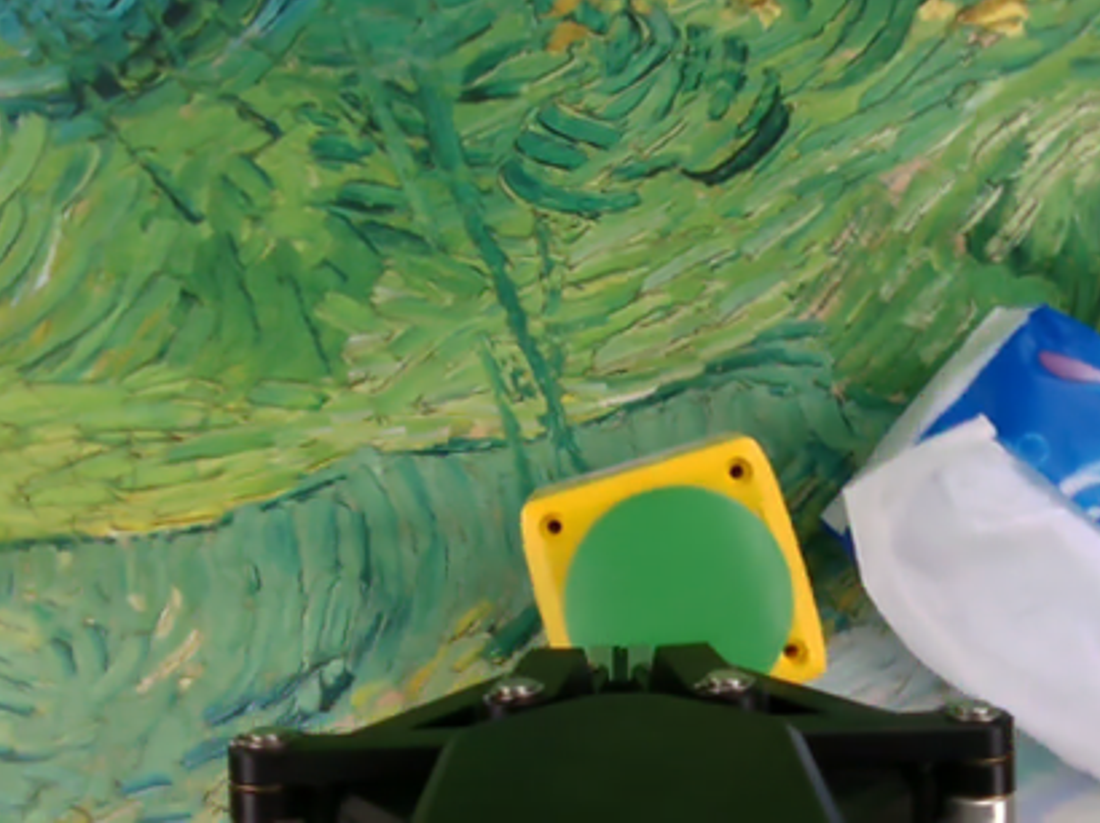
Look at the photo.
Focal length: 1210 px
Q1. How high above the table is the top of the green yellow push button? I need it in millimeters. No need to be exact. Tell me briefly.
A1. Its top is 80 millimeters up.

